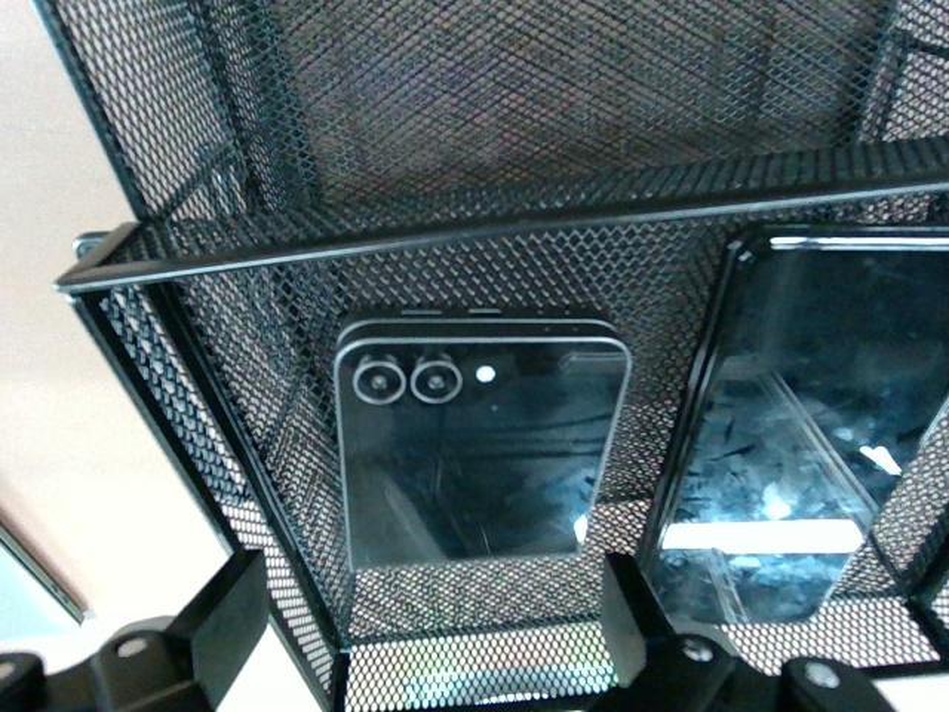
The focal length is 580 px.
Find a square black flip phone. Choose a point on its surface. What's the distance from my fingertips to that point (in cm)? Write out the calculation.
Where the fingertips would meet: at (440, 567), depth ≈ 16.4 cm
Square black flip phone: at (479, 419), depth ≈ 14.8 cm
Ahead = object depth − fingertip depth = 14.8 − 16.4 = -1.6 cm
Right of the fingertips ≈ 1.1 cm
Down from the fingertips ≈ -4.4 cm
Total distance = √(ahead² + right² + down²) = √((-1.6)² + 1.1² + (-4.4)²) = 4.8 cm
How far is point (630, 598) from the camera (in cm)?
12.4
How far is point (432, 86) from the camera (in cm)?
22.9
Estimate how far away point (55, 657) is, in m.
0.470
